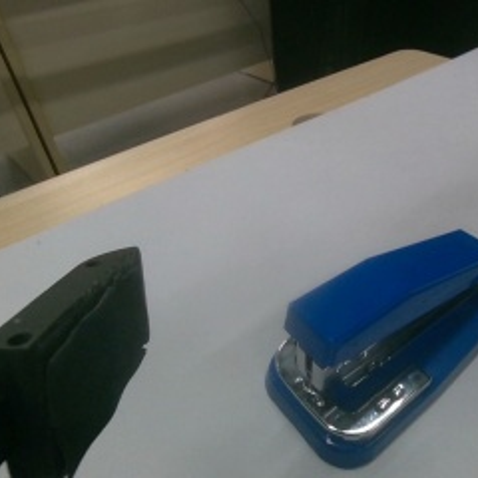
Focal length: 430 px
Figure out the length of the blue stapler. Measure in centimeters. No need to be exact.

12

If I'm looking through this camera, how far away is the blue stapler? Measure in centimeters. No need to be exact.

16

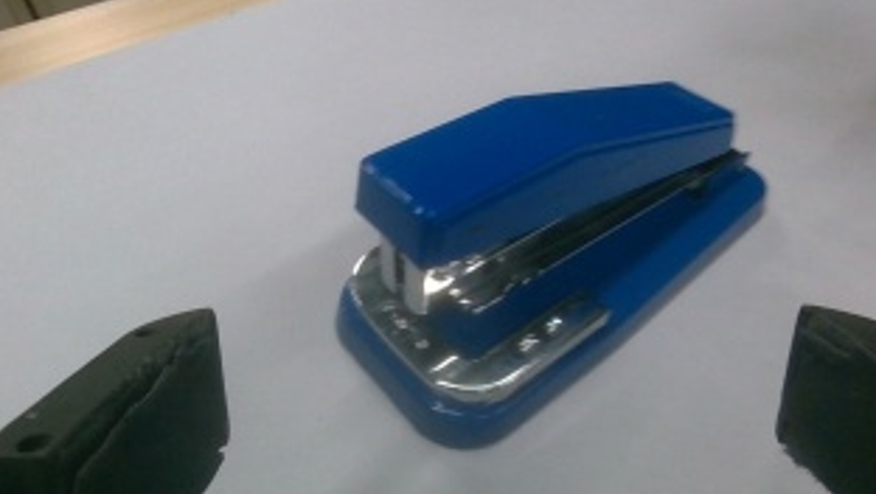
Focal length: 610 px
If I'm looking through this camera, how far away is the blue stapler? Measure in centimeters. No need to be exact.

13

